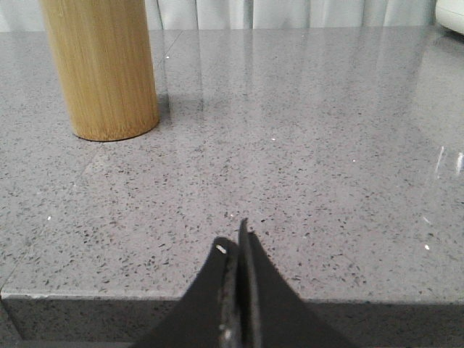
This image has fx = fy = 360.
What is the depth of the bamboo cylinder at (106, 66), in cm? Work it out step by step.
Physical size ≈ 7.6 cm
Edge pixels: (57, 73), (151, 60)
Size in pixels = √((151 − 57)² + (73 − 60)²) = 95 px
Depth = focal length × physical size ÷ size in pixels = 360 × 7.6 ÷ 95 = 28.8 cm
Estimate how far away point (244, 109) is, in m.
0.371
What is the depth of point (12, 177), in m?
0.268
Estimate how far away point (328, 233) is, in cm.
20.9
